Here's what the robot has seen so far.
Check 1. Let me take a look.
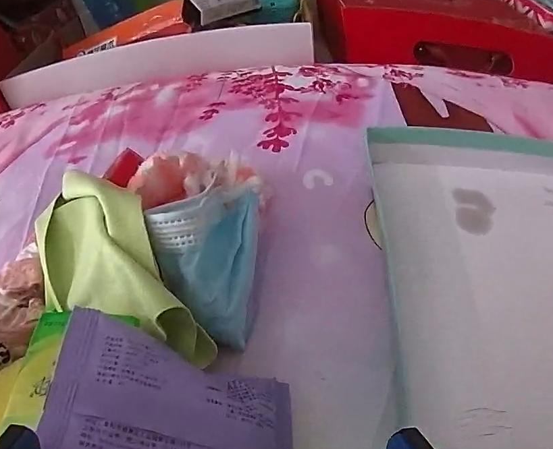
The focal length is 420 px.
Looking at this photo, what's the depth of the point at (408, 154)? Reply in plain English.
I'd estimate 11.1 inches.
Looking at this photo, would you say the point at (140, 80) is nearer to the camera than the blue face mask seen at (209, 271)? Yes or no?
no
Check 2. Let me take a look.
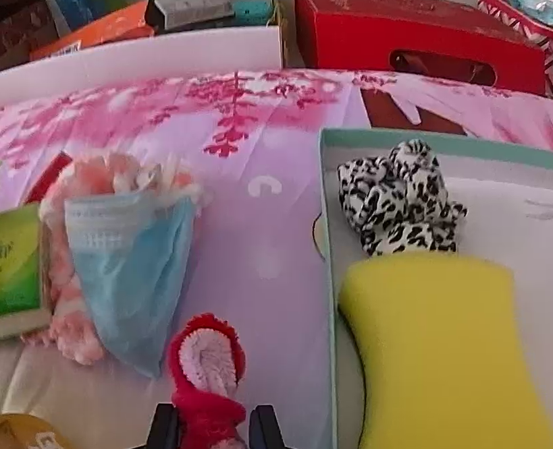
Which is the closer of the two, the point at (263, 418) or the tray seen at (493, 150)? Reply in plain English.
I'd say the point at (263, 418).
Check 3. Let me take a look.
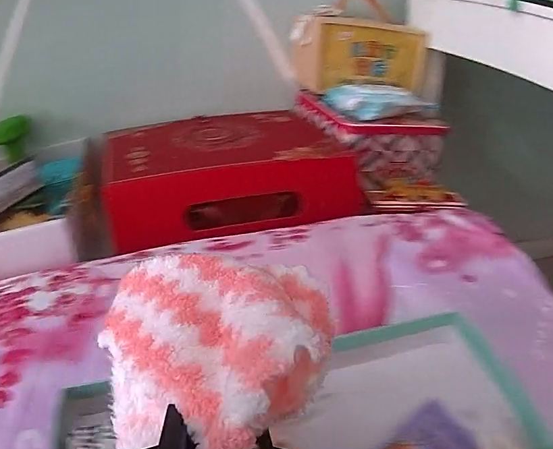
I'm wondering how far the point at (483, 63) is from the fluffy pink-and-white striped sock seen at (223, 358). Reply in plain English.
That's roughly 24.4 inches.
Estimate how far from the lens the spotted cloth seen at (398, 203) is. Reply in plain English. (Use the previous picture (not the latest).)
About 7.3 inches from the camera.
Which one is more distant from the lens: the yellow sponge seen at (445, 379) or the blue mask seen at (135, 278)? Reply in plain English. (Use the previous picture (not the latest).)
The blue mask is the farther one.
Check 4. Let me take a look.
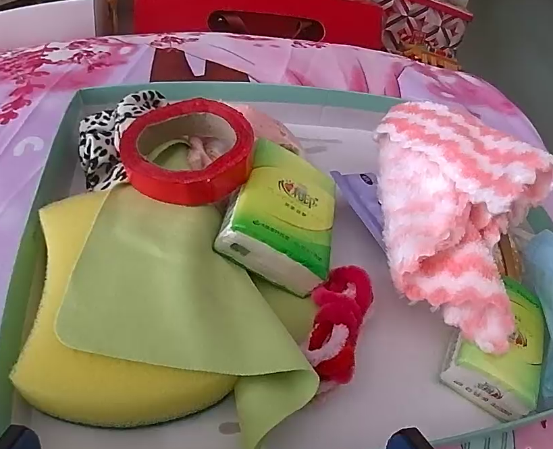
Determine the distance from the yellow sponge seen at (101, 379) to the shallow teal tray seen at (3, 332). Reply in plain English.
About 1.7 inches, straight-line.
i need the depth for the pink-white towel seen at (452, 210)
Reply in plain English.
Maybe 6.9 inches.
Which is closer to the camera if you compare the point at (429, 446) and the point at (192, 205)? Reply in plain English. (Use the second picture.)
It's the point at (429, 446).
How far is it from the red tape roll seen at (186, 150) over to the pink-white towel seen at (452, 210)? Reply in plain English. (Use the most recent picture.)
approx 4.9 inches
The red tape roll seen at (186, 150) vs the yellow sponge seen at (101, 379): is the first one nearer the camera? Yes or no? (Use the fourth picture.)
no
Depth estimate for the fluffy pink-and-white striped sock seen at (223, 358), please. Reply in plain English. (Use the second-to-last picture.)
I'd estimate 4.1 inches.
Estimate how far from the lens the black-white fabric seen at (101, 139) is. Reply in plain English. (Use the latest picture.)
About 7.5 inches from the camera.
